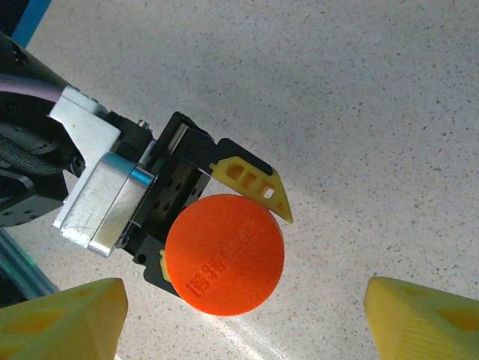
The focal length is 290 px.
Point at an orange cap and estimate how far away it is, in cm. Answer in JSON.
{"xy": [225, 247], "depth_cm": 12.0}
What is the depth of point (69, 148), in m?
0.198
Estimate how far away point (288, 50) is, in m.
0.381
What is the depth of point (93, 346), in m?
0.075
